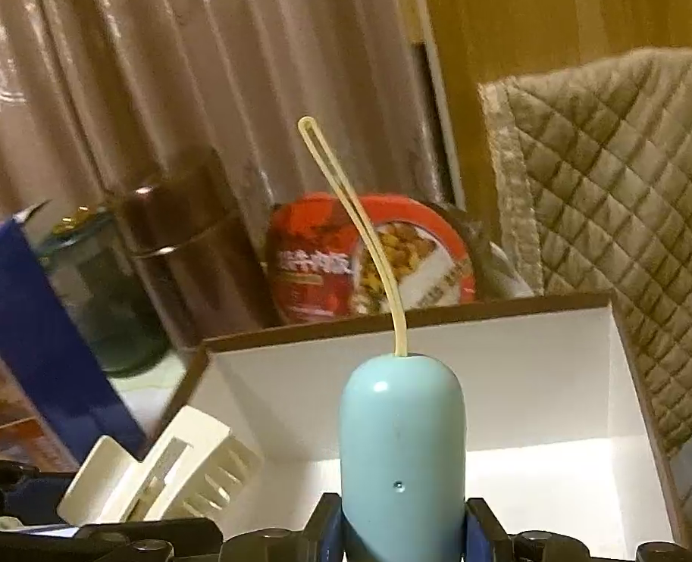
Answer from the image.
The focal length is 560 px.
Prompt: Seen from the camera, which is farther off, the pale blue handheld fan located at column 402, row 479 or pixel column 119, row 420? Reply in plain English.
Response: Pixel column 119, row 420 is deeper.

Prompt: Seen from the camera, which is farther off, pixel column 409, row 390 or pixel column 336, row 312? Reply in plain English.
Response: Pixel column 336, row 312 is deeper.

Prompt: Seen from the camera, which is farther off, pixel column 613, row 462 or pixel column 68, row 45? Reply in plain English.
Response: Pixel column 68, row 45 is deeper.

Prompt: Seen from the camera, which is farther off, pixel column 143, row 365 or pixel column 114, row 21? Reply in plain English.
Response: Pixel column 114, row 21 is deeper.

